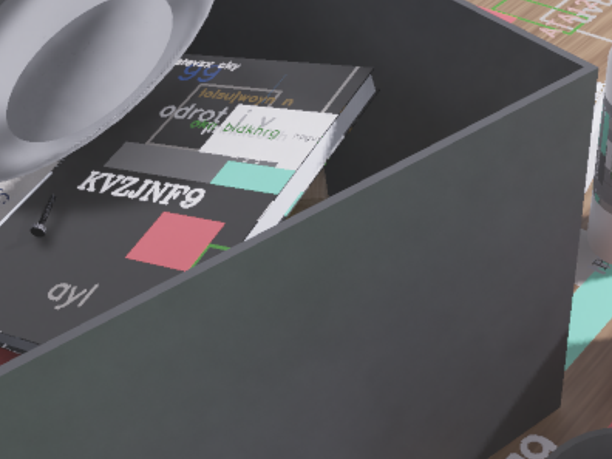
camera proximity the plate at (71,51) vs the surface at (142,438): surface at (142,438)
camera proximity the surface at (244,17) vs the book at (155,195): book at (155,195)
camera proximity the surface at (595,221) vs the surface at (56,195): surface at (56,195)
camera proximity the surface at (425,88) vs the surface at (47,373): surface at (47,373)
